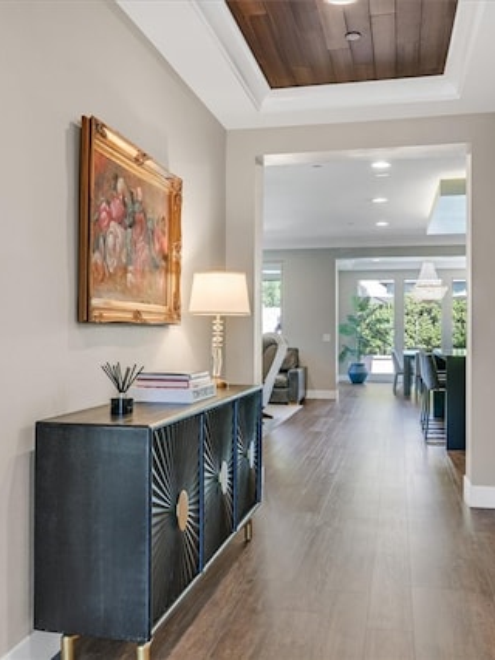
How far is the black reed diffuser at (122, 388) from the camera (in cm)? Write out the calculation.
Opposite edges: (118, 361), (118, 418)
Actual size: about 21.9 cm
Apparent size = 418 - 361 = 57 px
Focal length: about 610 px
Distance = focal length * actual size / apparent size = 610 * 21.9 / 57 = 234.4 cm
